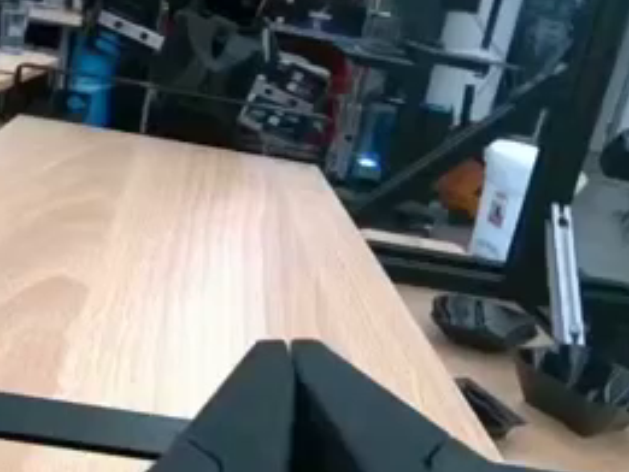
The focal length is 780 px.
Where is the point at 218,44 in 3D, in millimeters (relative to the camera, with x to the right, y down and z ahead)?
(-71, -139, 564)

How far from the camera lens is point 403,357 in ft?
0.804

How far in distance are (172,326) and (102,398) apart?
0.159 feet

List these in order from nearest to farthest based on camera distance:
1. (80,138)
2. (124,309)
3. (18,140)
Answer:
1. (124,309)
2. (18,140)
3. (80,138)

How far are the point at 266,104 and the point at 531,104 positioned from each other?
0.321m

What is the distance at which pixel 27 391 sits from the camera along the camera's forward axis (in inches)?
7.03

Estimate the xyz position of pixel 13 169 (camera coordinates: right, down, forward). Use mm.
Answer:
(-141, -31, 352)

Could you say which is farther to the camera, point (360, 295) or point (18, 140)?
point (18, 140)

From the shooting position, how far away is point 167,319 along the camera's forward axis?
23.4 cm

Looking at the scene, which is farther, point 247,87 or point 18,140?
point 247,87

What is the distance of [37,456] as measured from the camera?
0.156 meters

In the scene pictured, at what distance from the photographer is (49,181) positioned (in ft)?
1.139

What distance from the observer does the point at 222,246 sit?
31.4 cm

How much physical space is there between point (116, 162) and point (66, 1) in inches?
173.20

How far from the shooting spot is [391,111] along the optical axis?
430.4cm

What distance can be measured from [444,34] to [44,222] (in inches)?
164.04

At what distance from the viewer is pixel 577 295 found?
2.481 feet

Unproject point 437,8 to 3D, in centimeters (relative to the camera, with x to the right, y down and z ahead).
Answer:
(63.5, -120.9, 426.3)

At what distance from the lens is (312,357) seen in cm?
9.8

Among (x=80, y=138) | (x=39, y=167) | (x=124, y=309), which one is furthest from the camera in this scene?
(x=80, y=138)

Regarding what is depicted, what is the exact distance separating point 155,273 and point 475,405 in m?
0.339

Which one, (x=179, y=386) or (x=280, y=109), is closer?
(x=179, y=386)

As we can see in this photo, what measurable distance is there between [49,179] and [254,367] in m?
0.285
